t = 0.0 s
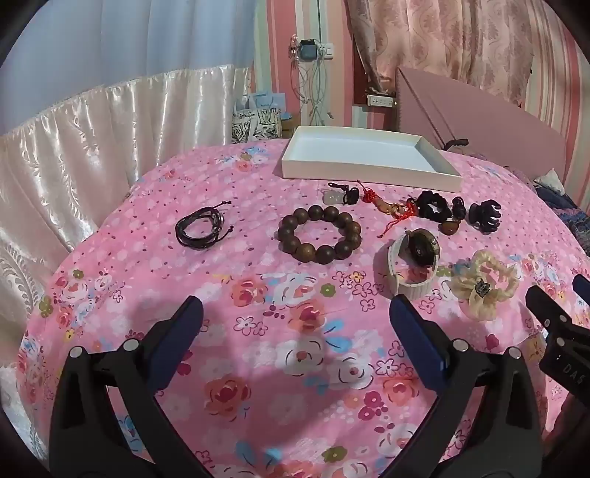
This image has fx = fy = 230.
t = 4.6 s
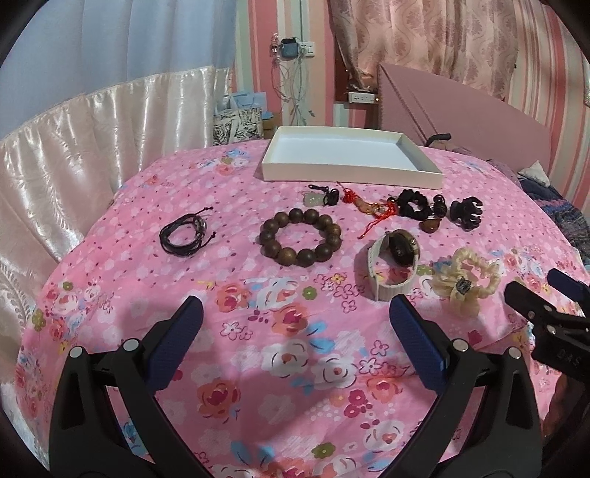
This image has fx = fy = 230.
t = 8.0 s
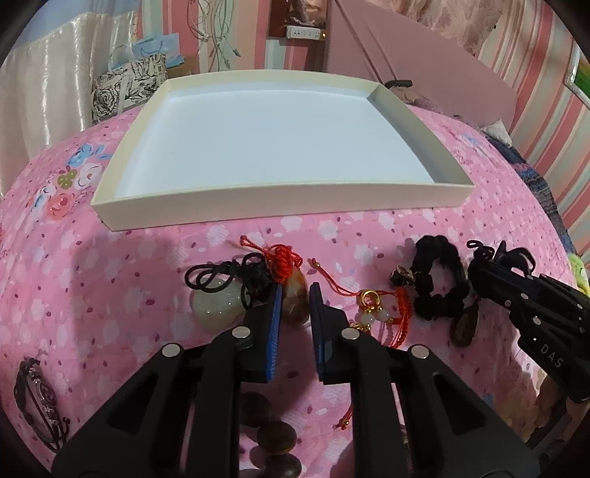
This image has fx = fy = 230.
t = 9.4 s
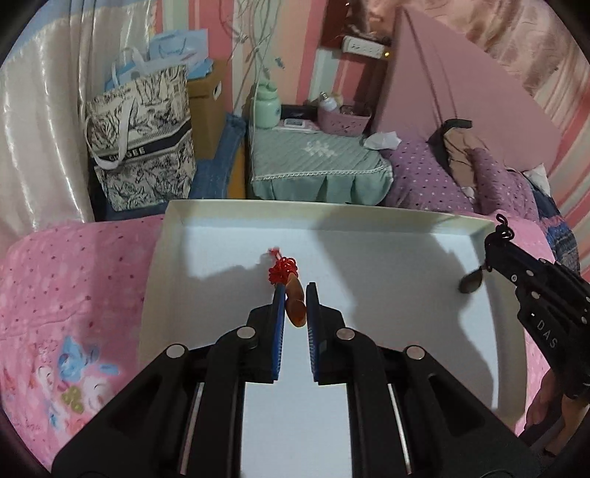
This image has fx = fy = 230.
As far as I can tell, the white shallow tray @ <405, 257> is 18.6 cm from the camera.
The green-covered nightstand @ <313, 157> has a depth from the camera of 69.3 cm.
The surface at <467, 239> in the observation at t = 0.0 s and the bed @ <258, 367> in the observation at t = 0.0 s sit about 29.2 cm from each other.
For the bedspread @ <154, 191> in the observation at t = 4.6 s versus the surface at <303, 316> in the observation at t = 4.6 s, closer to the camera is the surface at <303, 316> in the observation at t = 4.6 s.
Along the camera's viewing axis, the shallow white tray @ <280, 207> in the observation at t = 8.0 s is 15.2 cm out.
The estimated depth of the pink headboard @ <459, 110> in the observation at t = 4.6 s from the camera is 96.4 cm.
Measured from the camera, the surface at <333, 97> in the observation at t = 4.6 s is 108.4 cm away.
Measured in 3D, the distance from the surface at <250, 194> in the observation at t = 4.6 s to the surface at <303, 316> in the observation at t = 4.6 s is 22.0 cm.
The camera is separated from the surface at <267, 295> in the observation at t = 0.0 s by 20.2 cm.
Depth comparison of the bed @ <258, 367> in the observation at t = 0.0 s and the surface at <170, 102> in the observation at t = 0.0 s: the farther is the surface at <170, 102> in the observation at t = 0.0 s.
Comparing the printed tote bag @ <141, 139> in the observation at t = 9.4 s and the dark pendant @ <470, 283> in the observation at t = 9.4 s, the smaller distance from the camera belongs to the dark pendant.
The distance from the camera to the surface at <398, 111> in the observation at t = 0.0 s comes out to 97.6 cm.
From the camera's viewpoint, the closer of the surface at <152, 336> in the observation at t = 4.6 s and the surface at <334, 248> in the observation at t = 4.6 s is the surface at <152, 336> in the observation at t = 4.6 s.
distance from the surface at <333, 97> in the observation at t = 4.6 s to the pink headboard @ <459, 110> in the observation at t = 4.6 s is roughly 81.6 cm
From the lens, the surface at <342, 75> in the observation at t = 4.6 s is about 99.7 cm away.
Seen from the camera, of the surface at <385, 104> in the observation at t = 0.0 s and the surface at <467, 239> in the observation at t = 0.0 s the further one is the surface at <385, 104> in the observation at t = 0.0 s.
